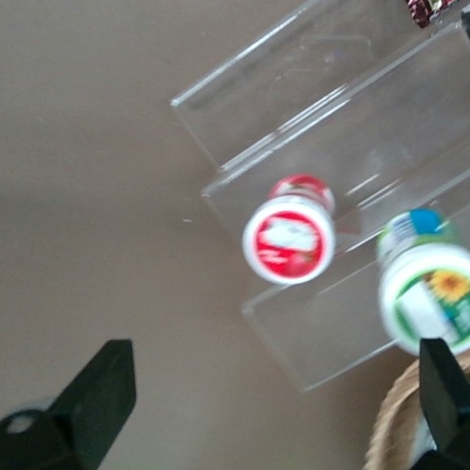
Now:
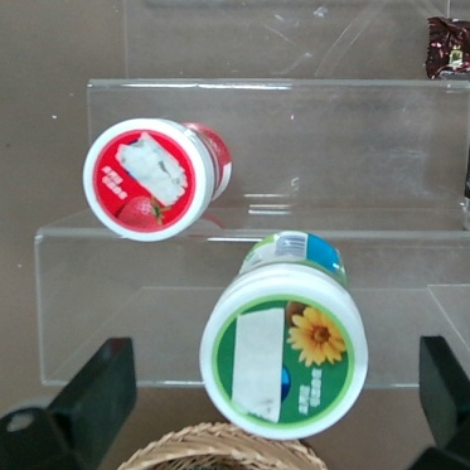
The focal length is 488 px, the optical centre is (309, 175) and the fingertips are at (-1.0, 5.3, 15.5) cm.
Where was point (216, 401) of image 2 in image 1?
[409, 348]
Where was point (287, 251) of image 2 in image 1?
[403, 235]
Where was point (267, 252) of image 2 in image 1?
[391, 242]
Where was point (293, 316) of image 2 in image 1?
[429, 282]
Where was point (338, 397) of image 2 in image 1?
out of view
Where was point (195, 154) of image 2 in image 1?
[307, 209]
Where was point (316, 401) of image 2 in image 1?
out of view
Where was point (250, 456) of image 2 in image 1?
[467, 361]
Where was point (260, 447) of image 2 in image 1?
[468, 354]
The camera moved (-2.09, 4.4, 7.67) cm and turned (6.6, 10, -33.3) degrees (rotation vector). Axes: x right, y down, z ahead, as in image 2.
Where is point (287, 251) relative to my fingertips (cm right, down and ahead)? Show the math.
In image 1: (403, 235)
Lens distortion: small
Corrected for the turn = (403, 235) rotated by (-6.6, -10, 33.3) degrees = (258, 308)
Shift in y = 308 - 251 = 57 px
Pixels from centre = 308 - 175 = 133 px
Depth = (focal length × move down - pixels from centre × move ahead) / shift = (488 × 4.4 - 133 × 7.67) / 57 = (2147.2 - 1020.11) / 57 = 1127.09 / 57 = 19.8 cm
Right of the camera = (x - centre x) × depth / focal length = (287 - 309) × 19.8 / 488 = -0.9 cm
Down from the camera = (y - centre y) × depth / focal length = (251 - 175) × 19.8 / 488 = 3.1 cm
Offset = (right, down, depth) - fingertips = (-0.9, 3.1, 19.8) - (-1.0, 5.3, 15.5) = (0.1, -2.2, 4.3) cm
Between the fingers? no
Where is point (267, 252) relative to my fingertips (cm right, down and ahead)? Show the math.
In image 1: (391, 242)
Lens distortion: small
Corrected for the turn = (391, 242) rotated by (-6.6, -10, 33.3) degrees = (243, 308)
Shift in y = 308 - 252 = 56 px
Pixels from centre = 308 - 175 = 133 px
Depth = (focal length × move down - pixels from centre × move ahead) / shift = (488 × 4.4 - 133 × 7.67) / 56 = (2147.2 - 1020.11) / 56 = 1127.09 / 56 = 20.1 cm
Right of the camera = (x - centre x) × depth / focal length = (267 - 309) × 20.1 / 488 = -1.7 cm
Down from the camera = (y - centre y) × depth / focal length = (252 - 175) × 20.1 / 488 = 3.2 cm
Offset = (right, down, depth) - fingertips = (-1.7, 3.2, 20.1) - (-1.0, 5.3, 15.5) = (-0.7, -2.1, 4.6) cm
Between the fingers? no
